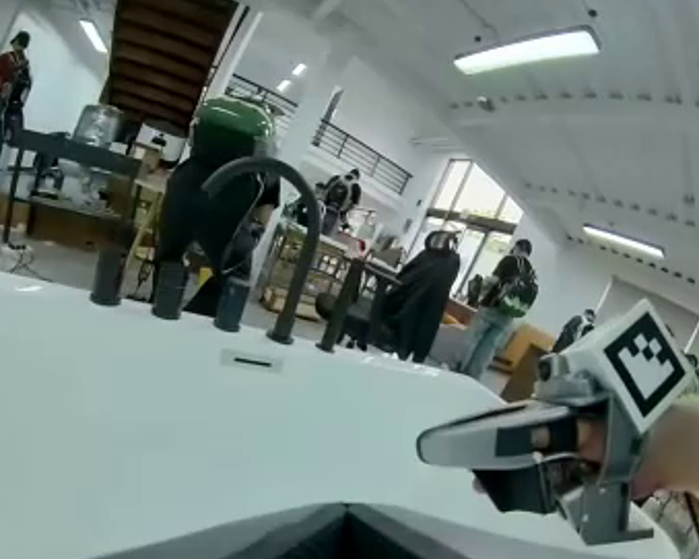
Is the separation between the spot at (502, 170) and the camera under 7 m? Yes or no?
Yes.
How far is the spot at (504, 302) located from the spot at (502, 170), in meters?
2.207 m.
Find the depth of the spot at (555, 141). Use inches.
115.6 in.
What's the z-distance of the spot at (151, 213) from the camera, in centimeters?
178.9 cm.
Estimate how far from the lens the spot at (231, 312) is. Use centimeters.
48.2 cm.
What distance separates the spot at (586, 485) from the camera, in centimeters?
16.1 cm.
